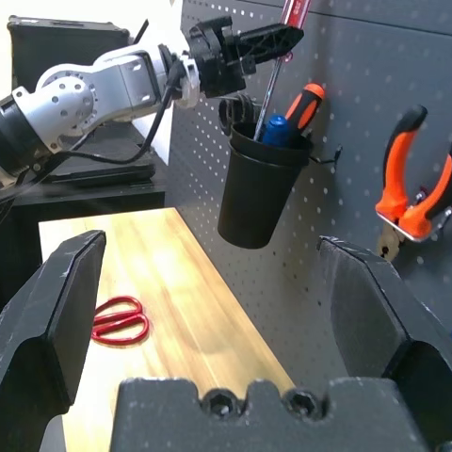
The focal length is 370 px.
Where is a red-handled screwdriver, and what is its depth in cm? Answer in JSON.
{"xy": [303, 108], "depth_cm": 36.5}
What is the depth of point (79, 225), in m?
0.738
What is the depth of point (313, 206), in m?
0.420
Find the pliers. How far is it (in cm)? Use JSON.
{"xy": [410, 221], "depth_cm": 27.2}
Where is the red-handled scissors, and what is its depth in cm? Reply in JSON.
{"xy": [106, 324], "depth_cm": 54.2}
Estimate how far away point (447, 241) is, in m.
0.283
